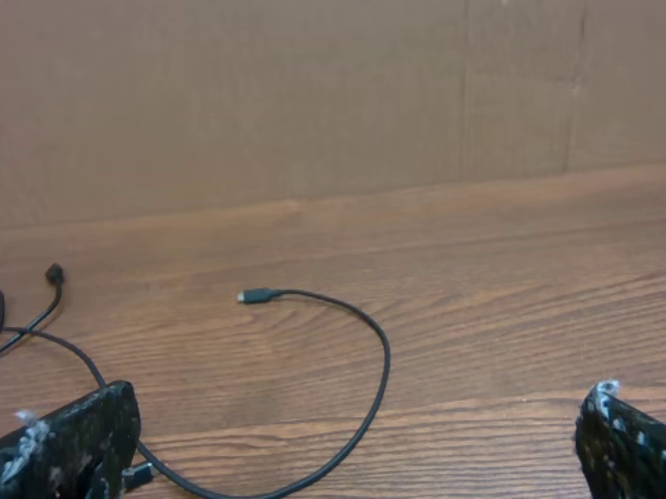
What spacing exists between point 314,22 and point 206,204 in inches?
10.92

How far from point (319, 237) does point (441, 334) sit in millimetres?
211

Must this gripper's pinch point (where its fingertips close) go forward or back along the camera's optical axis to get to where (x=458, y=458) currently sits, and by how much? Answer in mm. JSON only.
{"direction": "forward", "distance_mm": 167}

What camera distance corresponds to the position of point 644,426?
7.2 cm

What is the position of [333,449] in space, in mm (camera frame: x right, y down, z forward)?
(1, 124, 279)

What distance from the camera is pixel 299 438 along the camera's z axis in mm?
290

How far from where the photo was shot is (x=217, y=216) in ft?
1.987

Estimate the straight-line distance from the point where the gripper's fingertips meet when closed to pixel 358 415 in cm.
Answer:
21.8

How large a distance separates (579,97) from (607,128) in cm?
6.2

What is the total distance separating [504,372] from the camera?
12.32 inches

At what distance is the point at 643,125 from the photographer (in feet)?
1.888

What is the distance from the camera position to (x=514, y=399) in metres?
0.291

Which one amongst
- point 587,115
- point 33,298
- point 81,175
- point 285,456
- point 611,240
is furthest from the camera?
point 81,175

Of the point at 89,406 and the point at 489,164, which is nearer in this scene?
the point at 89,406

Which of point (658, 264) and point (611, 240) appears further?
point (611, 240)

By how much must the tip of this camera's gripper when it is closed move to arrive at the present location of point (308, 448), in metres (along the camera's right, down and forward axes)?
(-0.020, 0.091, 0.188)

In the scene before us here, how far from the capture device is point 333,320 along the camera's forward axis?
388mm

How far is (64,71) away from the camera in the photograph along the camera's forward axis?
556 millimetres

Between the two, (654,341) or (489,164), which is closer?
(654,341)

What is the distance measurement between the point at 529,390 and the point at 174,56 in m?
0.521

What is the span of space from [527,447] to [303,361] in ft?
0.554

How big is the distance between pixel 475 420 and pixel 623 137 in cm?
50.3

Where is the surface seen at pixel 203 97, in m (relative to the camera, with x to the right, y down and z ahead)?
(-0.160, -0.188, 0.569)

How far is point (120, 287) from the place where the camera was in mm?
479

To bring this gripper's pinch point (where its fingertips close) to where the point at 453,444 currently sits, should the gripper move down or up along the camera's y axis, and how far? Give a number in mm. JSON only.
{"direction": "down", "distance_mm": 86}

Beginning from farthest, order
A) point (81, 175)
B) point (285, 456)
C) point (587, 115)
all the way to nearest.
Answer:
point (81, 175) → point (587, 115) → point (285, 456)

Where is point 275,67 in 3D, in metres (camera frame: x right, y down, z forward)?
(-0.069, -0.220, 0.550)
